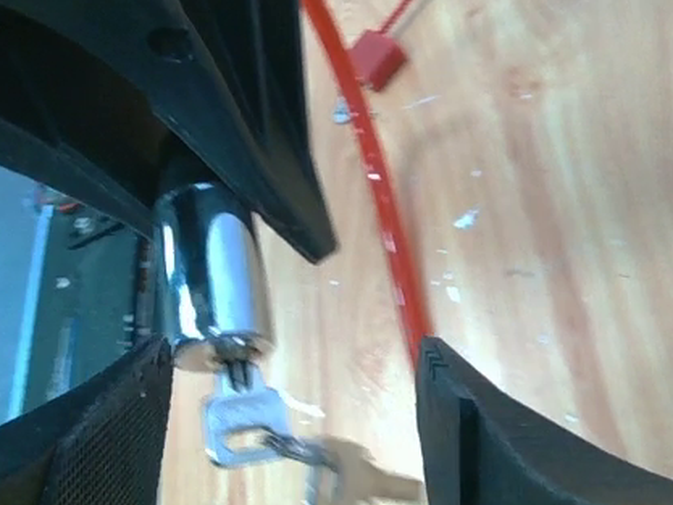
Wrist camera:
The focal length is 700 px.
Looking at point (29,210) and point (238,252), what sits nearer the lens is point (238,252).
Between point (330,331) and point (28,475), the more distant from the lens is point (330,331).
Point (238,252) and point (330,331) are 246 mm apart.
